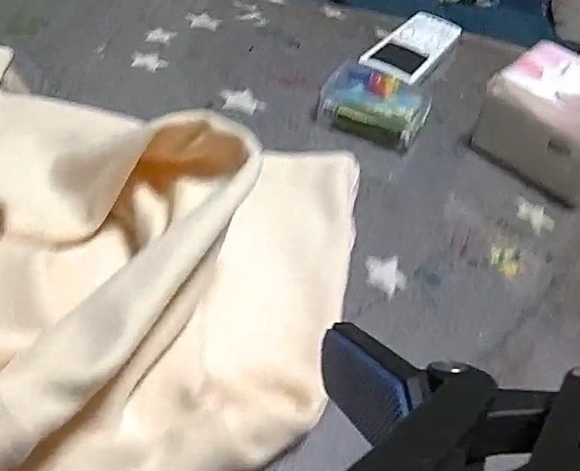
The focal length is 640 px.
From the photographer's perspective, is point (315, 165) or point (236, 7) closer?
point (315, 165)

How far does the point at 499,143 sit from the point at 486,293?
13.3cm

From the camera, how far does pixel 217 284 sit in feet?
0.846

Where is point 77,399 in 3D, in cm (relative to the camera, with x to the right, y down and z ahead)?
(-5.2, 4.2, 15.2)

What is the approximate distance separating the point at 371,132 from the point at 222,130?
0.534ft

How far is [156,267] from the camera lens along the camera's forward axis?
0.186 meters

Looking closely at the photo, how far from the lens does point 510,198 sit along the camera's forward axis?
377 millimetres

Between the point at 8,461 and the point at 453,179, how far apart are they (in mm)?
303

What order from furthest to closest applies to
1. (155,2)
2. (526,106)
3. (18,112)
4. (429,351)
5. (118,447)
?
1. (155,2)
2. (526,106)
3. (18,112)
4. (429,351)
5. (118,447)

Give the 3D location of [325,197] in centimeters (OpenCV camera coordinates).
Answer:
(1.7, -1.8, 31.0)

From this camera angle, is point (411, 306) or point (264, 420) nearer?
point (264, 420)

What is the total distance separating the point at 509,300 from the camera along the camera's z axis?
1.000 feet

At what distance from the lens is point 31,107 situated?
1.067 feet

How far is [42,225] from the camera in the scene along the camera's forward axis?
0.821 feet

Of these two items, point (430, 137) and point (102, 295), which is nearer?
point (102, 295)

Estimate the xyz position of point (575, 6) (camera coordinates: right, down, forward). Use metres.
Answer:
(0.969, -0.701, 1.866)

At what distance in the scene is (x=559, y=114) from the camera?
14.53 inches

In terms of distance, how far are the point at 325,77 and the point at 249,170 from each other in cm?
23.7

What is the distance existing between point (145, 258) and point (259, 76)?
10.23 inches

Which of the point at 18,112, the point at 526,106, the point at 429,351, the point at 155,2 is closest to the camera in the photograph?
the point at 429,351

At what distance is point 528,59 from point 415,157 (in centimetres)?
11.8

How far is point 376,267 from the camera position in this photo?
0.988 feet

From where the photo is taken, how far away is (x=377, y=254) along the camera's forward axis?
30.8 cm
